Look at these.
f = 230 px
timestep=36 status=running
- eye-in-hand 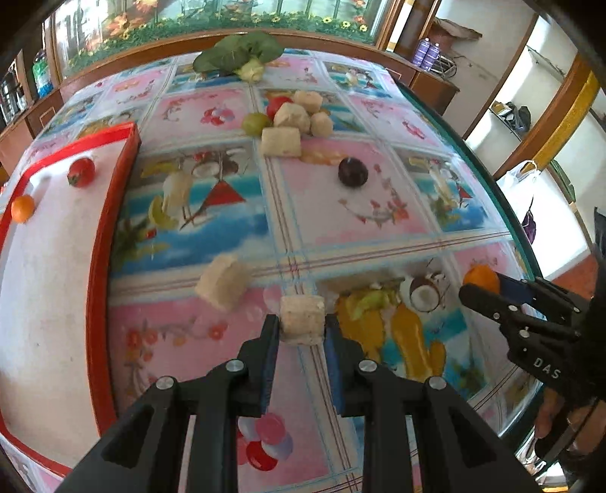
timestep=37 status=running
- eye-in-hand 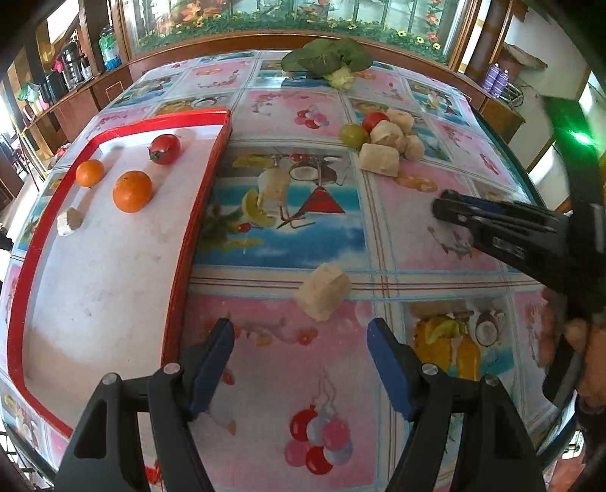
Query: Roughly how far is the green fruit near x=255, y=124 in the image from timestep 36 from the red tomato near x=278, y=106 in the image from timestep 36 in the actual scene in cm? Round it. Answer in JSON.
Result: {"value_cm": 4}
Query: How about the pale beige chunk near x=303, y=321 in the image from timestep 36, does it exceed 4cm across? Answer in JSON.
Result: {"value": false}
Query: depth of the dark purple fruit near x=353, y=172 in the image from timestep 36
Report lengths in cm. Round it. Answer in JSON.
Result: {"value_cm": 18}
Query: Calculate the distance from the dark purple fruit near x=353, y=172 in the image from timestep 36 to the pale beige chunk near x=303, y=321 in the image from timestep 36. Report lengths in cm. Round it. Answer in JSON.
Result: {"value_cm": 13}
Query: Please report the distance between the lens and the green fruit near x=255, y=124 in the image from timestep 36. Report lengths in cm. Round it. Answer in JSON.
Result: {"value_cm": 19}
